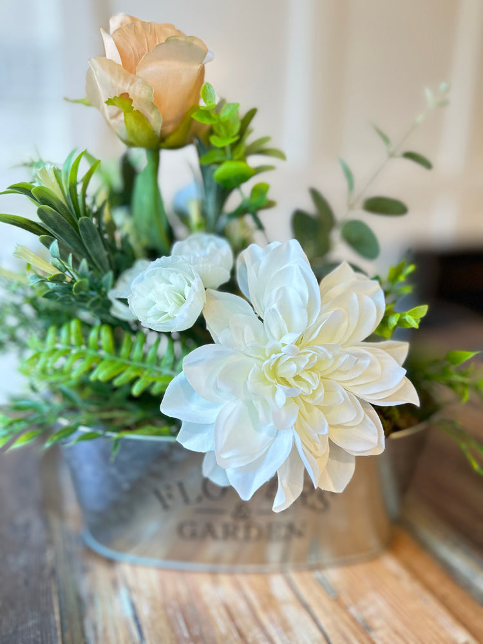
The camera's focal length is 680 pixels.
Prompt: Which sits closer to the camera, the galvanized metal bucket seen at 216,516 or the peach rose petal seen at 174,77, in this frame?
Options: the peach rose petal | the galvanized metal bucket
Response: the peach rose petal

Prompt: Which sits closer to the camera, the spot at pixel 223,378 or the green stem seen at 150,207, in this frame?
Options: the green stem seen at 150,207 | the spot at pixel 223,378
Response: the spot at pixel 223,378

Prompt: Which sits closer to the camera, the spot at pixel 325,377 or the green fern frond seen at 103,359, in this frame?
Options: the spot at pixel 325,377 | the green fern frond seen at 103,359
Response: the spot at pixel 325,377

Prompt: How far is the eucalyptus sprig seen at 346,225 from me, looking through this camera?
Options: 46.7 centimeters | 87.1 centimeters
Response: 46.7 centimeters

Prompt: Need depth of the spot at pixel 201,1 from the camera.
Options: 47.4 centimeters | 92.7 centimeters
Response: 47.4 centimeters

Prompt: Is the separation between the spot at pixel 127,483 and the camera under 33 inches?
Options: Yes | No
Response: Yes

